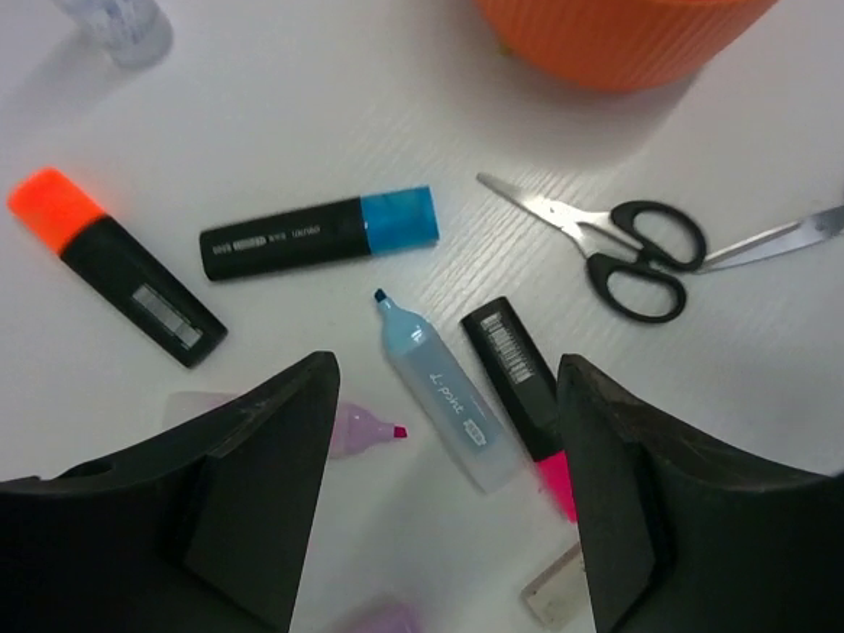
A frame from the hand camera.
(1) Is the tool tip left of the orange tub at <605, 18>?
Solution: yes
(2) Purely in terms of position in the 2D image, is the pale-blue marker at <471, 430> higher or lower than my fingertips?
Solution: lower
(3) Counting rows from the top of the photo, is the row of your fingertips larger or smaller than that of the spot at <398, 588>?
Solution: smaller
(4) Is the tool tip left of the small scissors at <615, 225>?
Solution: yes
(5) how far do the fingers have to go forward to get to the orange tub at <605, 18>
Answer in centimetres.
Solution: 12.6cm
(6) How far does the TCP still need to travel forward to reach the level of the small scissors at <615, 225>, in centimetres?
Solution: 12.0cm
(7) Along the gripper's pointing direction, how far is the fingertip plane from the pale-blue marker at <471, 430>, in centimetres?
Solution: 3.4cm
